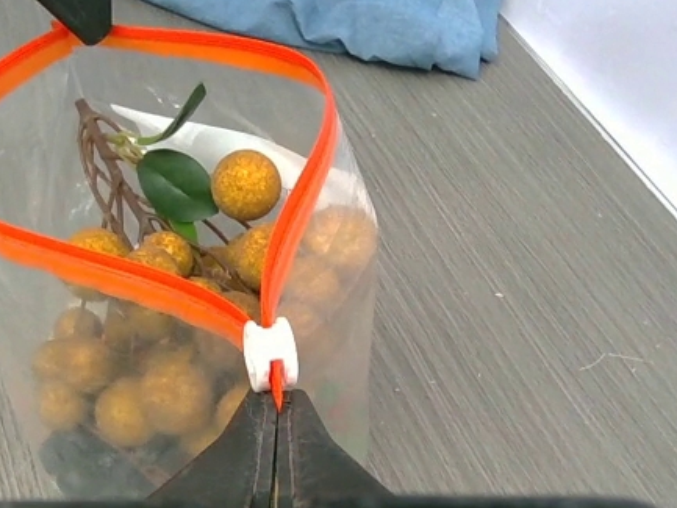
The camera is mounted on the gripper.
Suppose a robot must pull the green leaf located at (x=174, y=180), not push it, so it lines up with the image centre. Which side of the green leaf should the gripper hold, right or left? Return JSON. -> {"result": "right"}
If you read the photo like a line of Hebrew text, does the green leaf come after or before the middle? Return JSON. -> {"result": "after"}
